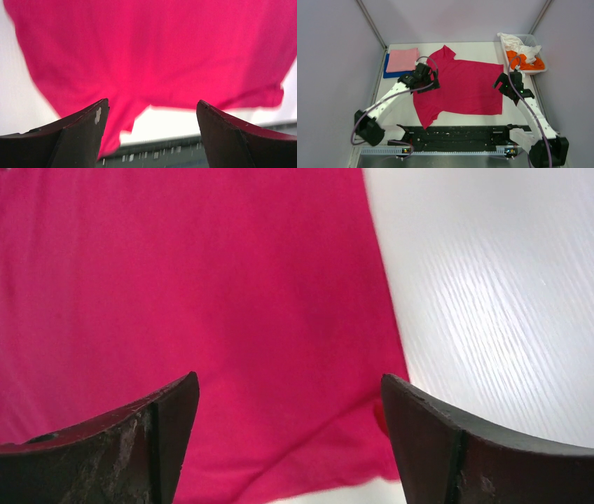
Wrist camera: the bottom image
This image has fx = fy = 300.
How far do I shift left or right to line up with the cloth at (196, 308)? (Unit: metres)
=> 0.092 metres to the left.
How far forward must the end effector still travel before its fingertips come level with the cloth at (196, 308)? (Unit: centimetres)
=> Around 12.9 centimetres.
